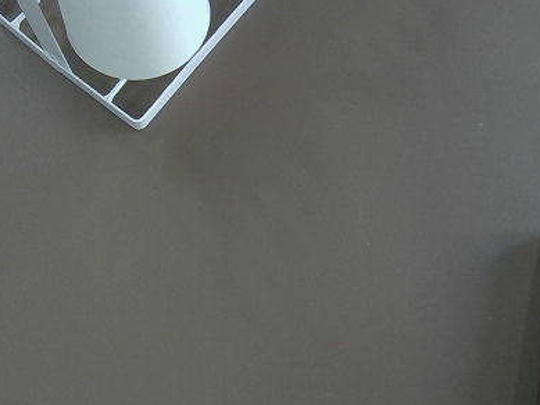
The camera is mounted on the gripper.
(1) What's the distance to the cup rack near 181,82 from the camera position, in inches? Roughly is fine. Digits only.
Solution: 16
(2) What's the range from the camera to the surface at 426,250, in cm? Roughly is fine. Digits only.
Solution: 41
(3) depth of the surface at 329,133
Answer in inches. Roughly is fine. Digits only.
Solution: 17
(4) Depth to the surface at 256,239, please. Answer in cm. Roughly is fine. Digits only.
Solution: 40
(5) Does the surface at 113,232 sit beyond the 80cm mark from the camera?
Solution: no
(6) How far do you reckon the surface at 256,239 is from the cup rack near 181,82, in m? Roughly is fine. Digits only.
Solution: 0.11
